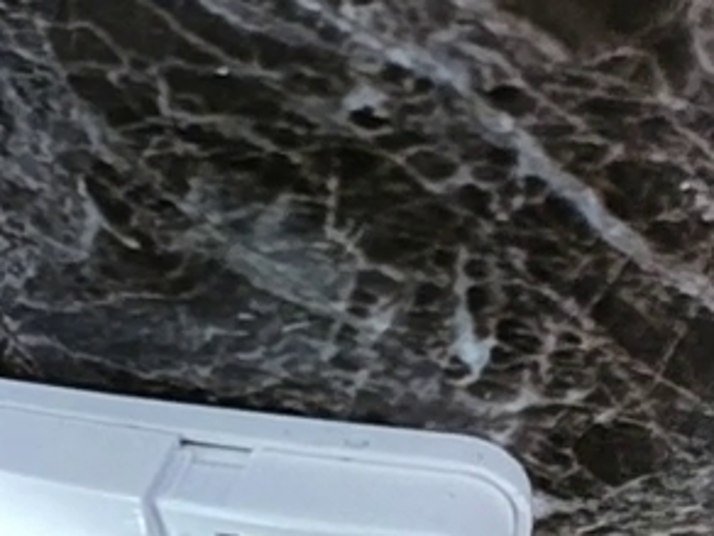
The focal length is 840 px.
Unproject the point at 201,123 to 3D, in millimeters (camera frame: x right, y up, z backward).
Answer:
(-13, 12, -70)

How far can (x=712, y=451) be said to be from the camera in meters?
0.074

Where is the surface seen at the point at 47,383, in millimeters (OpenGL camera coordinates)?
(-37, -14, -95)

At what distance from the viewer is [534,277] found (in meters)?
0.070

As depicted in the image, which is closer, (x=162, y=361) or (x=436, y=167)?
(x=436, y=167)

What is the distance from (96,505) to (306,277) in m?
0.031

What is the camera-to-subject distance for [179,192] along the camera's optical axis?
0.245 ft

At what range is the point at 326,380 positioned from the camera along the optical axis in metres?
0.082

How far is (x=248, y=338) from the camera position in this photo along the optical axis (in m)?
0.082

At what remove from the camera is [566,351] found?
7.3 centimetres

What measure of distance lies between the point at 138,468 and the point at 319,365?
0.020m

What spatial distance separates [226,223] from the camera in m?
0.075

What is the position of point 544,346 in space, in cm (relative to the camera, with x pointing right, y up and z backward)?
(1.7, -0.7, -7.3)

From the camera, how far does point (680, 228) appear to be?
6.4 cm

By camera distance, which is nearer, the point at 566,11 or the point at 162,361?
the point at 566,11

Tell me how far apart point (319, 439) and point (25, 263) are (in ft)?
0.120

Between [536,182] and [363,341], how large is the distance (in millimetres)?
23

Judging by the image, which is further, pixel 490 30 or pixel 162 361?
pixel 162 361

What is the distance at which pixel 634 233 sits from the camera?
6.5 cm
